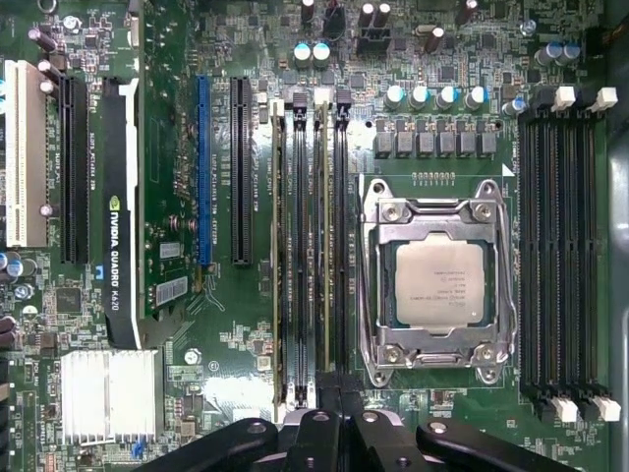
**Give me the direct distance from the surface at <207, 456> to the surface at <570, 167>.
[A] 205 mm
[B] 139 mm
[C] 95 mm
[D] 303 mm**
A

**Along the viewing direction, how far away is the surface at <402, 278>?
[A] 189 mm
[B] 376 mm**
A

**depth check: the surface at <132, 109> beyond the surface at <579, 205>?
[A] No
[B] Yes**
A

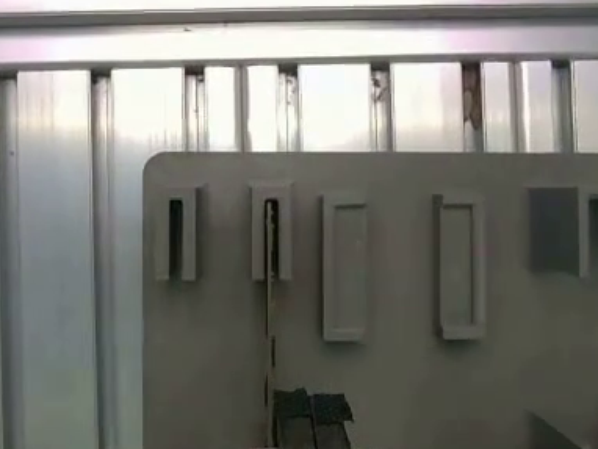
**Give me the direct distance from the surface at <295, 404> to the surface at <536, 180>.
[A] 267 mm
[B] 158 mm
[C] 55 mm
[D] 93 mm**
B

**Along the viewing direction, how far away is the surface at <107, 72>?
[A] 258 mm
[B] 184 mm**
A

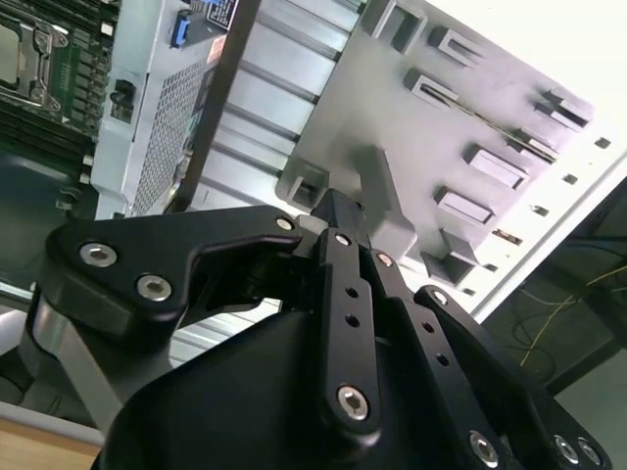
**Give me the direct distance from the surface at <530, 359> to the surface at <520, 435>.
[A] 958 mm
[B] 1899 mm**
B

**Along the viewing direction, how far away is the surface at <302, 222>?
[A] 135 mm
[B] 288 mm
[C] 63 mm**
A

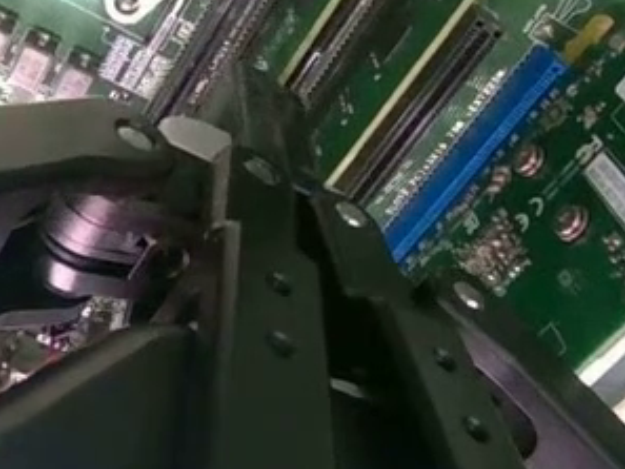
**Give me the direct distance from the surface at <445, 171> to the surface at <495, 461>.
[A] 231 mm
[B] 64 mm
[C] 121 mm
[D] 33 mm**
C

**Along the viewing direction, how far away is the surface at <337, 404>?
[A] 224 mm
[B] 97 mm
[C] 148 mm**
B

